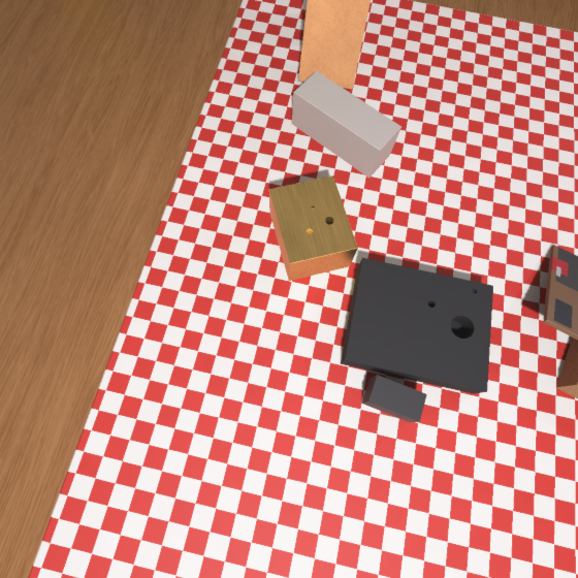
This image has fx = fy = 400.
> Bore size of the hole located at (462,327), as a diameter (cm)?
3
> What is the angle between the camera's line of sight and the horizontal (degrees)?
71
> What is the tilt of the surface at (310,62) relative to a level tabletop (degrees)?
64
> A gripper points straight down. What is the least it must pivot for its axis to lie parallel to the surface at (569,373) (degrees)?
0
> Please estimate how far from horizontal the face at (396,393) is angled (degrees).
0
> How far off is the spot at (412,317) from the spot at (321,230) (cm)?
14
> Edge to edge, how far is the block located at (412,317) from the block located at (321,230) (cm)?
1
